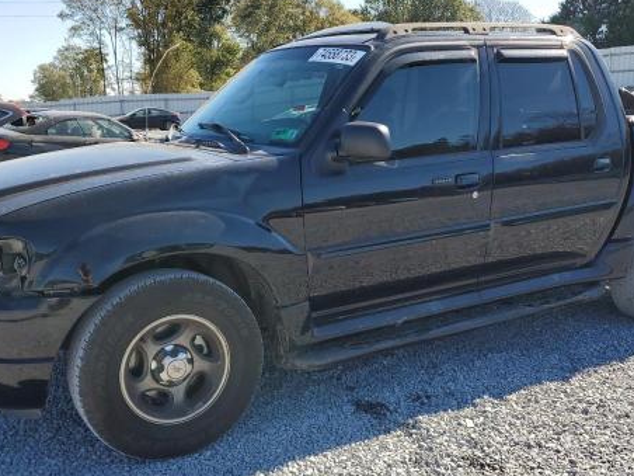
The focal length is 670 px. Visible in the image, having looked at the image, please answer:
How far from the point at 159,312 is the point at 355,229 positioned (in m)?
1.08

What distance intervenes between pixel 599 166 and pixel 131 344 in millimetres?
3040

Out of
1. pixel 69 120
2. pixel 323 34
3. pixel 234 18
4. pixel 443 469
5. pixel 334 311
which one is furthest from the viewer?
pixel 234 18

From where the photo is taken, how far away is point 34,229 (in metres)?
2.70

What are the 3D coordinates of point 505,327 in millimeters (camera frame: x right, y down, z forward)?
(1340, 638, 4697)

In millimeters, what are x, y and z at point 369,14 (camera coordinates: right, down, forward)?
(5460, -23008, 70385)

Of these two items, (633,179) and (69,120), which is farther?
(69,120)

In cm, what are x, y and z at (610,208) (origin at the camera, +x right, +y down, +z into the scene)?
(190, -19, 431)

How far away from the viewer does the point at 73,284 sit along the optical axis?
2.72 m

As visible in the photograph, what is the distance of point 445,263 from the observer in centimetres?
372

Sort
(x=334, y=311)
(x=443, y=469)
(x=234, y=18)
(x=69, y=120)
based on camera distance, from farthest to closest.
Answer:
(x=234, y=18), (x=69, y=120), (x=334, y=311), (x=443, y=469)

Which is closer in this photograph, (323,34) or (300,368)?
(300,368)

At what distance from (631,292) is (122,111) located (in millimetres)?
37999

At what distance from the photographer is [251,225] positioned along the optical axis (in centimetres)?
309

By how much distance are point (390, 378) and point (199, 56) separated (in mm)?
50705

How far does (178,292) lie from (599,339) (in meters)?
2.98

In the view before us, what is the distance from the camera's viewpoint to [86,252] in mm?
2734

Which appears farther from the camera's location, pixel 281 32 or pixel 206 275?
pixel 281 32

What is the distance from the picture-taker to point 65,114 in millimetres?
12668

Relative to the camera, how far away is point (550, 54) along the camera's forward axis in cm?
417

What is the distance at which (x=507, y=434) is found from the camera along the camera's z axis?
10.4ft

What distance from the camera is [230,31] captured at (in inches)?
2130

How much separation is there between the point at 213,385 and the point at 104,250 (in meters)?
0.81
